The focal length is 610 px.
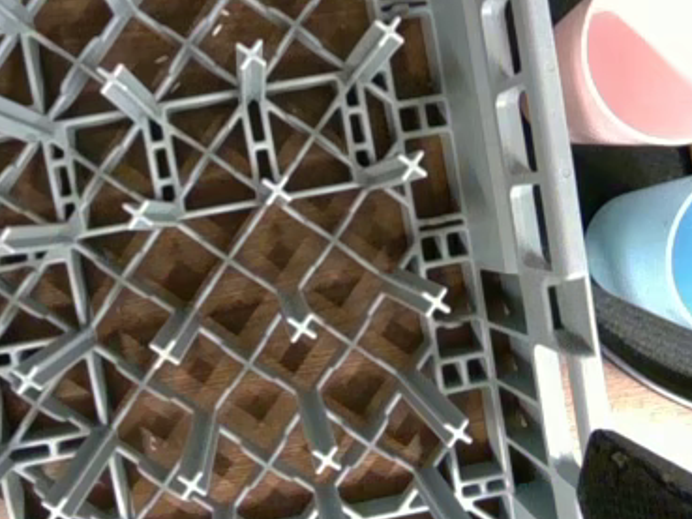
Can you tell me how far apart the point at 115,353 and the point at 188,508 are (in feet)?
0.307

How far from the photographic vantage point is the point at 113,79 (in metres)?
0.234

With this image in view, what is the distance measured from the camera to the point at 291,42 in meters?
0.305

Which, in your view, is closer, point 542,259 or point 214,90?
point 542,259

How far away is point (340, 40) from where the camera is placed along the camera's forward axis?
311 millimetres

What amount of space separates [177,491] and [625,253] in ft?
0.814

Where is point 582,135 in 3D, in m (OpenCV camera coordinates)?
(0.103, -0.055, 0.277)

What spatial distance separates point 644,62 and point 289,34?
0.162 m

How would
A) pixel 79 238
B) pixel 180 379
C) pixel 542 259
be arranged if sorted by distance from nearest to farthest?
pixel 542 259 → pixel 79 238 → pixel 180 379

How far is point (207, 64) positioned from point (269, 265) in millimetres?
106

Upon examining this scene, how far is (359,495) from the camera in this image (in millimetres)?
333

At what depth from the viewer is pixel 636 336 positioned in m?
0.352

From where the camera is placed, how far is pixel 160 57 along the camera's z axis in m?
0.297

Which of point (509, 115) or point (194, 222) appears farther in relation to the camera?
point (194, 222)

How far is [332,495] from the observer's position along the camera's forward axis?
12.43 inches

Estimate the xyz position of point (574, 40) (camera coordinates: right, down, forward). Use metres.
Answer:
(0.091, -0.088, 0.251)

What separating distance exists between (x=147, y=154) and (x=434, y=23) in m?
0.159

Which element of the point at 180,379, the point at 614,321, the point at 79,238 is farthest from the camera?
the point at 614,321

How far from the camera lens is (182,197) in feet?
0.986

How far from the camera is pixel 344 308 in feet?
1.063

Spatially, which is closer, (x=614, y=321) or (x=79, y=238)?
(x=79, y=238)

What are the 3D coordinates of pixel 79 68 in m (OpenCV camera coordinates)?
(-0.131, -0.094, 0.286)

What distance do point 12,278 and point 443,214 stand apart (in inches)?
8.82
